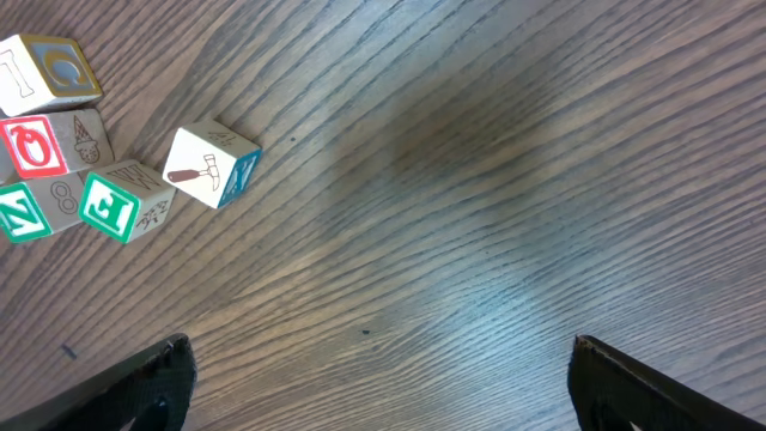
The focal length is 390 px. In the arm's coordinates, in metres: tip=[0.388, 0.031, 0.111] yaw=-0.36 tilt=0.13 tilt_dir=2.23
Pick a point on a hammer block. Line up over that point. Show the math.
Hammer block: pixel (213, 157)
Going straight down, the gripper lands at: (406, 201)
Offset right in the picture ≈ -0.087 m
Offset up in the picture ≈ 0.027 m
Picture right, in the arm's axes = (cos(yaw), sin(yaw)) = (cos(-0.36), sin(-0.36)) = (0.936, -0.352)
Picture up, in the arm's axes = (-sin(yaw), cos(yaw)) = (0.352, 0.936)
Move = offset right · picture right + offset up · picture up = -0.087 · (0.936, -0.352) + 0.027 · (0.352, 0.936) = (-0.072, 0.056) m
New position = tip + move = (0.388, 0.031) + (-0.072, 0.056) = (0.316, 0.087) m
Length of the move = √((-0.072)² + 0.056²) = 0.091 m
Lined up before the move (within 0.02 m)? 0.091 ≥ 0.02, so no
